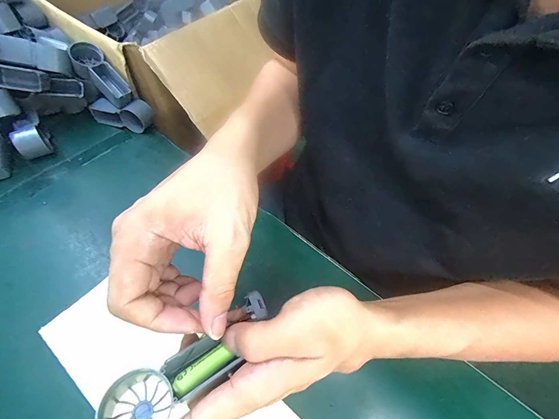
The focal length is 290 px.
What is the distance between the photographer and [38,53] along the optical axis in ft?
1.273

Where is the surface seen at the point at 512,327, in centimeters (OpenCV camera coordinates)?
(19.2, 9.7, 23.6)

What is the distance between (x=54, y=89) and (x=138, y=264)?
0.387m

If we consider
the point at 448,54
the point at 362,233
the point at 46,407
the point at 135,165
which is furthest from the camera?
the point at 135,165

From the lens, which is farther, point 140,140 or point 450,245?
point 140,140

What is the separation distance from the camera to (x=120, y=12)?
71.5 cm

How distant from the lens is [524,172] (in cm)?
19.6

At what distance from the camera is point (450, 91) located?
0.194m

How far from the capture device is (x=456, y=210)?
0.256 metres

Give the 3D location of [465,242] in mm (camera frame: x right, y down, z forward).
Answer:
(171, 30, 264)

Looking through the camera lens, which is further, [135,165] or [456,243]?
[135,165]

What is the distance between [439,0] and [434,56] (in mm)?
32

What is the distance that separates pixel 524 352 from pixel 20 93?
0.630 m

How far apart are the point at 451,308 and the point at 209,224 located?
0.668 ft

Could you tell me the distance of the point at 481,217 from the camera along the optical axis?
24.0cm

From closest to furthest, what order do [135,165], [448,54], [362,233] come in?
[448,54] < [362,233] < [135,165]

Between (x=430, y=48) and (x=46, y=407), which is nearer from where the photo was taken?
(x=430, y=48)

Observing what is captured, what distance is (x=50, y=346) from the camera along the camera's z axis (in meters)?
0.273

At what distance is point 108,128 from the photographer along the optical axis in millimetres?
438

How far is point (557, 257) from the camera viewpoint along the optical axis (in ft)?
0.674

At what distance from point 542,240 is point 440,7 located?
176 mm

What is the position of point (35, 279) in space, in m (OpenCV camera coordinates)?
(-0.259, 0.074, 0.306)

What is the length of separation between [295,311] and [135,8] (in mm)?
896
